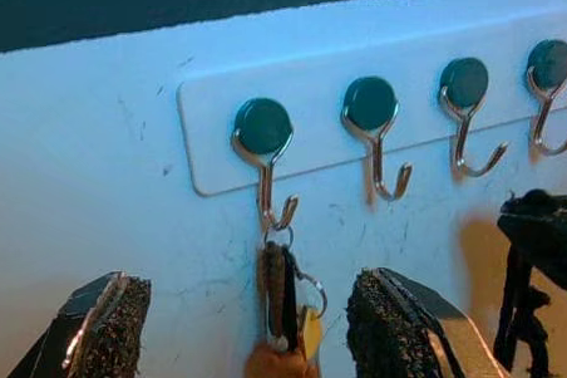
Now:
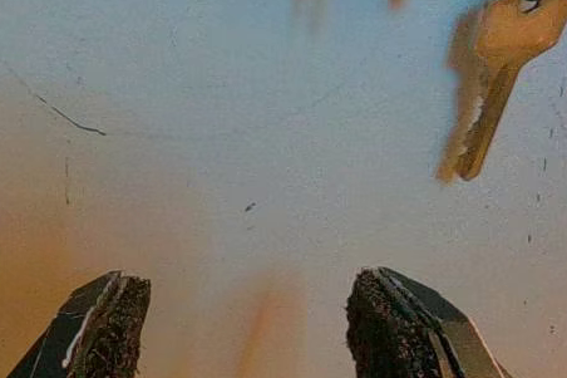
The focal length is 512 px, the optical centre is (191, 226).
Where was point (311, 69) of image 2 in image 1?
out of view
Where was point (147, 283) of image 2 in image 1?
on the gripper
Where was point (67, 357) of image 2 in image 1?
on the gripper
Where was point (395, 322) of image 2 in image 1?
on the gripper
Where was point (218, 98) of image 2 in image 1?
out of view
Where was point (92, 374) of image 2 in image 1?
on the gripper
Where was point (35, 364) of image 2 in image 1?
on the gripper
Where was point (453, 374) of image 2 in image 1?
on the gripper
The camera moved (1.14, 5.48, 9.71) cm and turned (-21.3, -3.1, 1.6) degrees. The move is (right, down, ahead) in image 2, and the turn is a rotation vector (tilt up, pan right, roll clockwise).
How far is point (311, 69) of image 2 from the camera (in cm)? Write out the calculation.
Same point in image 1: out of view, so can't triangulate
Depth by eye ~ 12.4 cm
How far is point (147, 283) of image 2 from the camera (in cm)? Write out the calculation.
Same point in image 1: it moves with the camera, so can't triangulate
Depth by eye ~ 11.1 cm
